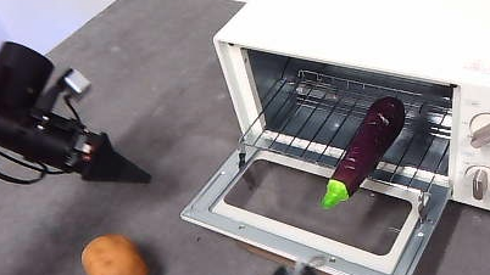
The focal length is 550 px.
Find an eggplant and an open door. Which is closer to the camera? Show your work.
Eggplant: at (363, 147), depth ≈ 61.5 cm
Open door: at (312, 214), depth ≈ 70.2 cm
Depths: 61.5 < 70.2
Answer: eggplant
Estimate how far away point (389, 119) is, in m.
0.634
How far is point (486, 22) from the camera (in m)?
0.584
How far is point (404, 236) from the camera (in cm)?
61.4
